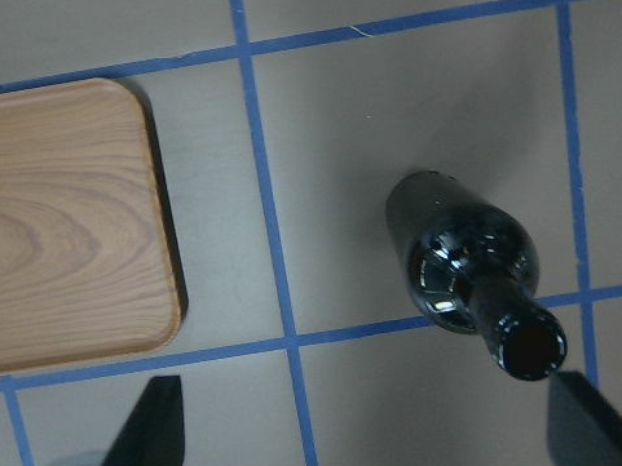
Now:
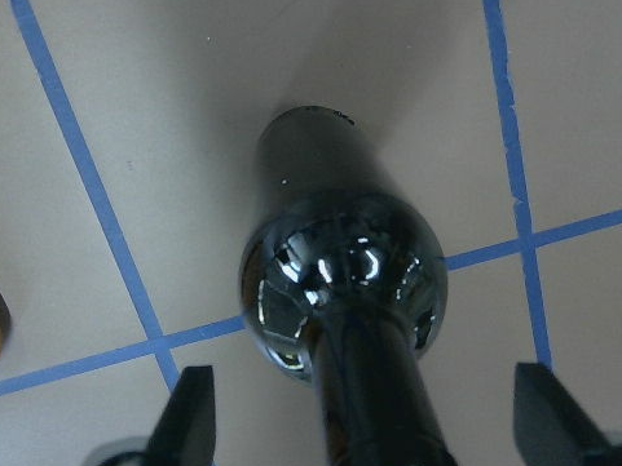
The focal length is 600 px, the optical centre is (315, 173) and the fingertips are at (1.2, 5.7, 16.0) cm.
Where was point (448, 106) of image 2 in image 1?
[532, 183]
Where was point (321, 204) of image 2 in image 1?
[459, 215]
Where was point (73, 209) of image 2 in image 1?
[251, 228]
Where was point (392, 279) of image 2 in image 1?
[508, 260]
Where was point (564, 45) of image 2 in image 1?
out of view
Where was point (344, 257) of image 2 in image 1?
[477, 245]
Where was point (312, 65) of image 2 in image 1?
[436, 143]
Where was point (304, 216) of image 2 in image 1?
[448, 222]
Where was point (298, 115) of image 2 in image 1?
[423, 175]
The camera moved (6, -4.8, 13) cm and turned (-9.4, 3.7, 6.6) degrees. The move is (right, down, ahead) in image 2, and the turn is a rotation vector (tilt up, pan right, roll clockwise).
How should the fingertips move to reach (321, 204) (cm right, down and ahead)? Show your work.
Match in image 1: (459, 215)
Lens distortion: small
Corrected for the turn = (459, 215) rotated by (9.4, -3.7, -6.6) degrees = (417, 102)
Parallax in y = 102 - 204 = -102 px
Pixels from centre = 102 - 173 = -71 px
Depth = (focal length × move down - pixels from centre × move ahead) / parallax = (600 × (-4.8) - (-71) × 13) / (-102) = (-2880 - (-923)) / (-102) = -1957 / (-102) = 19.2 cm
Right of the camera = (x - centre x) × depth / focal length = (321 - 315) × 19.2 / 600 = 0.2 cm
Down from the camera = (y - centre y) × depth / focal length = (204 - 173) × 19.2 / 600 = 1.0 cm
From the fingertips = (right, down, depth) - fingertips = (0.2, 1.0, 19.2) - (1.2, 5.7, 16.0) = (-1.0, -4.7, 3.2) cm
Between the fingers? no
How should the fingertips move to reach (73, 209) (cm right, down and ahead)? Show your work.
Match in image 1: (251, 228)
Lens distortion: small
Corrected for the turn = (251, 228) rotated by (9.4, -3.7, -6.6) degrees = (213, 139)
Parallax in x = 213 - 73 = 140 px
Pixels from centre = 213 - 315 = -102 px
Depth = (focal length × move right - pixels from centre × move ahead) / parallax = (600 × 6 - (-102) × 13) / 140 = (3600 - (-1326)) / 140 = 4926 / 140 = 35.2 cm
Right of the camera = (x - centre x) × depth / focal length = (73 - 315) × 35.2 / 600 = -14.2 cm
Down from the camera = (y - centre y) × depth / focal length = (209 - 173) × 35.2 / 600 = 2.1 cm
From the fingertips = (right, down, depth) - fingertips = (-14.2, 2.1, 35.2) - (1.2, 5.7, 16.0) = (-15.4, -3.6, 19.2) cm
Between the fingers? no
